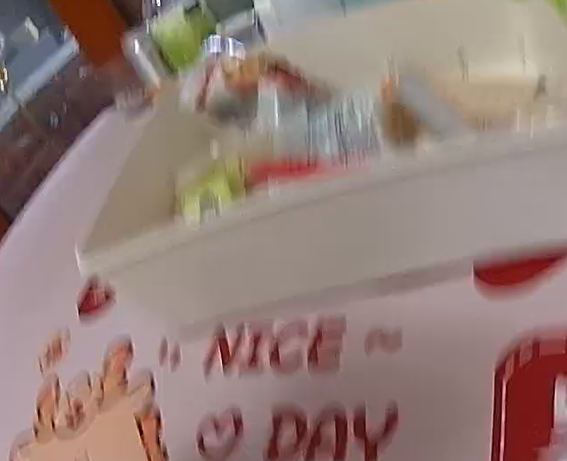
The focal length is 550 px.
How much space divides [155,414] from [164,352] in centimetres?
4.7

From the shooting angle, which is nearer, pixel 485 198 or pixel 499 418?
pixel 499 418

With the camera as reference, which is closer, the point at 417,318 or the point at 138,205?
the point at 417,318

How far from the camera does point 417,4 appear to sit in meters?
0.409

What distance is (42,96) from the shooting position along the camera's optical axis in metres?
1.599

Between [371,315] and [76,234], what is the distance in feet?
1.254

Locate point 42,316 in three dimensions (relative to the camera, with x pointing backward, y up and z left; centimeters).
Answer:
(-47.2, -6.5, 22.8)

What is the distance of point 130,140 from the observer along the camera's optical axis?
679 millimetres

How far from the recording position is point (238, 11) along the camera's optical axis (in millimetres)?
691

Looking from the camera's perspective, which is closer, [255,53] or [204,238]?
[204,238]

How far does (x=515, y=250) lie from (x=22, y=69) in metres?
1.763

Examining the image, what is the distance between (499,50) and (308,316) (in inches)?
11.10

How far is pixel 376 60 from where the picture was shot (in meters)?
0.445

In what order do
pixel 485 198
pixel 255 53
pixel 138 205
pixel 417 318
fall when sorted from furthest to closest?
pixel 255 53
pixel 138 205
pixel 417 318
pixel 485 198

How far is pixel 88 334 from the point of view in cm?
41.1

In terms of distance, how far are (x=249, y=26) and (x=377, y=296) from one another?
44.4 centimetres

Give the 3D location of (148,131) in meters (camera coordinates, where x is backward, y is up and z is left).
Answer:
(-0.423, 0.083, 0.109)

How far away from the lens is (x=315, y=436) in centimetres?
25.2

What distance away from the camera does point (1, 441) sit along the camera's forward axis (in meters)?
0.379

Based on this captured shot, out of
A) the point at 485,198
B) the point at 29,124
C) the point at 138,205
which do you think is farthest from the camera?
the point at 29,124

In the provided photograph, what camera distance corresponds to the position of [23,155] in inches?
58.93

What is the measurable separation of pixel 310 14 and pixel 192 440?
0.459m

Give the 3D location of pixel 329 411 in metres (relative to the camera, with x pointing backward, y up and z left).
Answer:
(-0.260, -0.090, -0.022)
